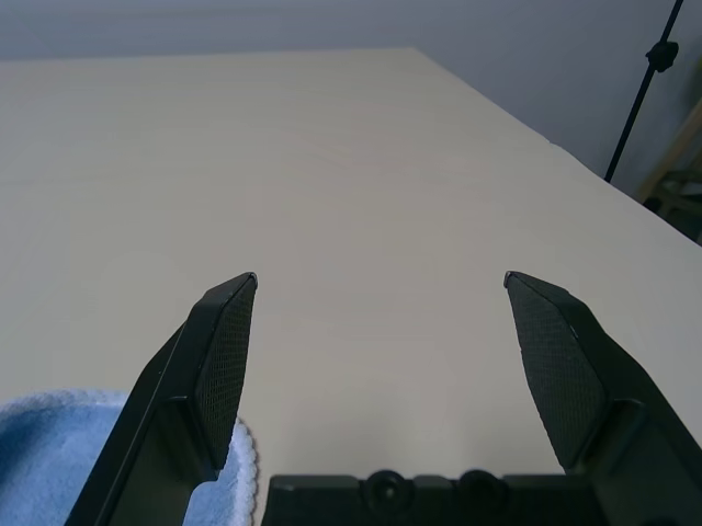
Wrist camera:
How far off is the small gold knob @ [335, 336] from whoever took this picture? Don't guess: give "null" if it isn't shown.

null

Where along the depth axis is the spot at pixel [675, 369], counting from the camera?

0.247 m

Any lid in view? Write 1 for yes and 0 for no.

0

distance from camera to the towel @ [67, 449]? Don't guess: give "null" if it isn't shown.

0.199 m

